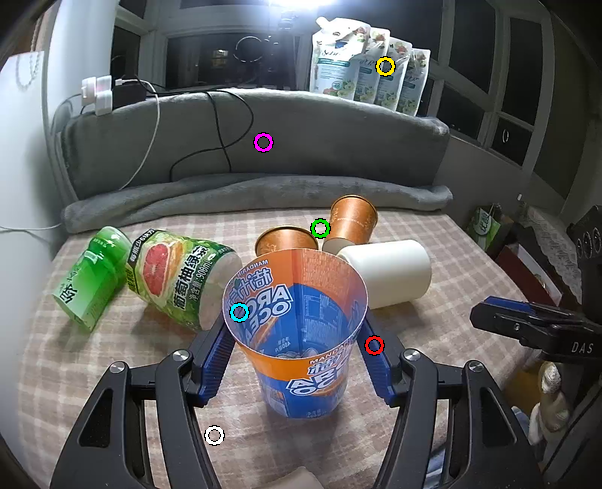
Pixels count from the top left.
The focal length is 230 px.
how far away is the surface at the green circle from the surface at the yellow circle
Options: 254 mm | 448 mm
448 mm
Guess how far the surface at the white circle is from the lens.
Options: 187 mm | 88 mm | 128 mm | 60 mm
128 mm
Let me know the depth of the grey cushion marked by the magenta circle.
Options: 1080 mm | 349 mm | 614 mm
349 mm
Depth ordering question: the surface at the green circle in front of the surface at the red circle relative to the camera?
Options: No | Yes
No
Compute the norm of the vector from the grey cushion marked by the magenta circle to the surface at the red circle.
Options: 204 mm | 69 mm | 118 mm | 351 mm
351 mm
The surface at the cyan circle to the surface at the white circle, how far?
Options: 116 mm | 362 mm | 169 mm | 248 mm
116 mm
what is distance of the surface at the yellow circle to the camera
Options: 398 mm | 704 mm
398 mm
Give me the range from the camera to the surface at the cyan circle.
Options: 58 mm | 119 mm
119 mm
